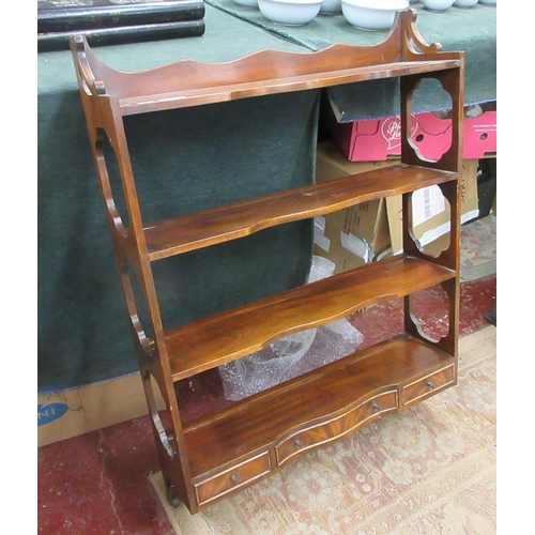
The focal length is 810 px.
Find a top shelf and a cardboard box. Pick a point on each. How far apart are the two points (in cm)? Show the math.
Top shelf: at (259, 71), depth ≈ 159.7 cm
Cardboard box: at (422, 136), depth ≈ 210.6 cm
Difference in the image plane ≈ 42.2 cm
Depth difference = 210.6 - 159.7 = 50.9 cm
Total distance = √(difference in the image plane² + depth difference²) = √(42.2² + 50.9²) = 66.1 cm
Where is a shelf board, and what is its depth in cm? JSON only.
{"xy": [284, 209], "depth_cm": 160.7}
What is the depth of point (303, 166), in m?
1.930
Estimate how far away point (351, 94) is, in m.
1.777
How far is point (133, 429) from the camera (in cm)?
197.5
